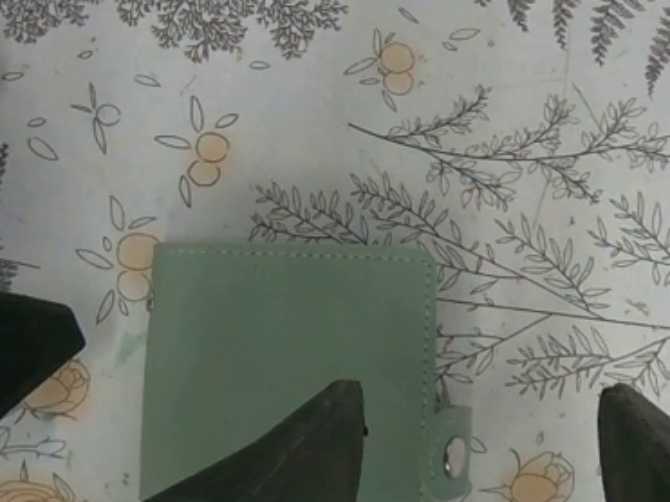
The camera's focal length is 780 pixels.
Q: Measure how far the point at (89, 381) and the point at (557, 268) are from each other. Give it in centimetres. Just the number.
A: 13.8
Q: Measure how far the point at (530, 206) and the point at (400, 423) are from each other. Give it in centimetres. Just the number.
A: 7.6
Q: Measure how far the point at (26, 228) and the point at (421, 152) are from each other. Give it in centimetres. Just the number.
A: 11.5
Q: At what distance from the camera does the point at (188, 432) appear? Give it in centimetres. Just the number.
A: 21.3
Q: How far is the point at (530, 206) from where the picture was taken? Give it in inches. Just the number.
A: 9.1
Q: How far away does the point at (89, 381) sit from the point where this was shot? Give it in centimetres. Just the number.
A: 23.4
